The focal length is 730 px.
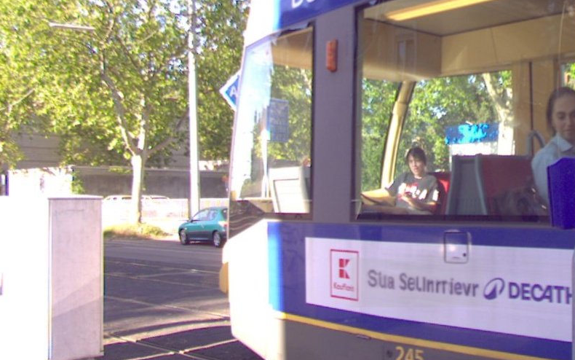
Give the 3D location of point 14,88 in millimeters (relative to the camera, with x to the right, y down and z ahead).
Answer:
(-12902, -4266, 37877)

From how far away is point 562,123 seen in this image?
3177 mm

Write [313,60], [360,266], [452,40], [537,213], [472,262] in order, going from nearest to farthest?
[537,213] < [472,262] < [360,266] < [313,60] < [452,40]

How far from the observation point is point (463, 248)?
11.8 ft

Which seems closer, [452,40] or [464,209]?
[464,209]

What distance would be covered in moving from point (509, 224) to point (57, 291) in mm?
3014

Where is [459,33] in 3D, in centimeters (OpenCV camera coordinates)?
(153, -126, 628)

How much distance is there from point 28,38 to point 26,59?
130 inches

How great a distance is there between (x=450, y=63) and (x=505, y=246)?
11.2 feet

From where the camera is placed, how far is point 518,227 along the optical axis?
3337 millimetres

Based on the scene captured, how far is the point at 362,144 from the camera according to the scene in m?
7.25

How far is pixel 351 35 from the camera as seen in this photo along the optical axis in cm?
635

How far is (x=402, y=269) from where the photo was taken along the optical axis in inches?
155

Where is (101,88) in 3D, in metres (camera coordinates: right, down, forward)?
(-9.10, -4.46, 38.73)

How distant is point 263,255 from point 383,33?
2541 mm

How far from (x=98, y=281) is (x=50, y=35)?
2755 cm

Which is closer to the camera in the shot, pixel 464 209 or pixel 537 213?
pixel 537 213

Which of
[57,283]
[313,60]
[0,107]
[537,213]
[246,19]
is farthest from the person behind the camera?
[0,107]

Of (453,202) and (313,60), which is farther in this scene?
(313,60)

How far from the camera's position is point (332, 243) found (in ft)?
14.2

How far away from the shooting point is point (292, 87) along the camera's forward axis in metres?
4.76

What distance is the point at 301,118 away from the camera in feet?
15.3

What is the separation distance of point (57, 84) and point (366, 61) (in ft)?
109
